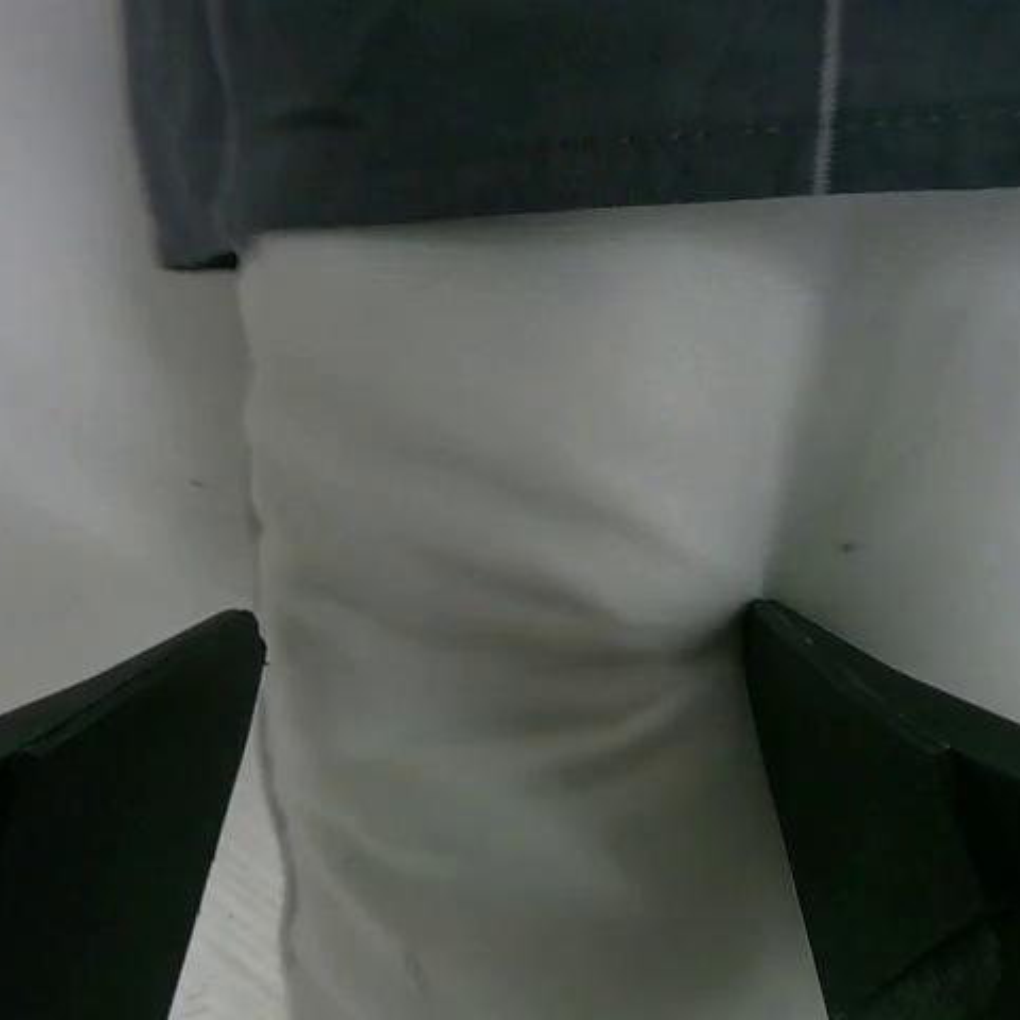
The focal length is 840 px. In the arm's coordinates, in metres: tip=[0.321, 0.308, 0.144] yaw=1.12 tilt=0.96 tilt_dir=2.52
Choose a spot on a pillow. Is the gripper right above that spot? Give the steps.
Pillow: at (525, 534)
Spot straight below the gripper: (499, 624)
Gap right in the picture ~ 0.000 m
Gap up in the picture ~ 0.016 m
Picture right, in the arm's axes = (cos(yaw), sin(yaw)) = (cos(1.12), sin(1.12)) = (0.436, 0.900)
Picture up, in the arm's axes = (-sin(yaw), cos(yaw)) = (-0.900, 0.436)
Move = gap right * picture right + gap up * picture up = 0.000 * (0.436, 0.900) + 0.016 * (-0.900, 0.436) = (-0.014, 0.007) m
Goal = tip + move = (0.321, 0.308) + (-0.014, 0.007) = (0.307, 0.315) m
Distance to move = sqrt((-0.014)**2 + 0.007**2) = 0.016 m
Lined up (within 0.02 m)? 0.016 < 0.02, so yes
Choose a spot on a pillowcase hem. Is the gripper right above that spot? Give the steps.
Pillowcase hem: at (591, 96)
Spot straight below the gripper: (499, 624)
Gap right in the picture ~ 0.006 m
Gap up in the picture ~ 0.076 m
Picture right, in the arm's axes = (cos(yaw), sin(yaw)) = (cos(1.12), sin(1.12)) = (0.436, 0.900)
Picture up, in the arm's axes = (-sin(yaw), cos(yaw)) = (-0.900, 0.436)
Move = gap right * picture right + gap up * picture up = 0.006 * (0.436, 0.900) + 0.076 * (-0.900, 0.436) = (-0.066, 0.039) m
Goal = tip + move = (0.321, 0.308) + (-0.066, 0.039) = (0.255, 0.347) m
Distance to move = sqrt((-0.066)**2 + 0.039**2) = 0.077 m
Lined up (within 0.02 m)? 0.077 >= 0.02, so no
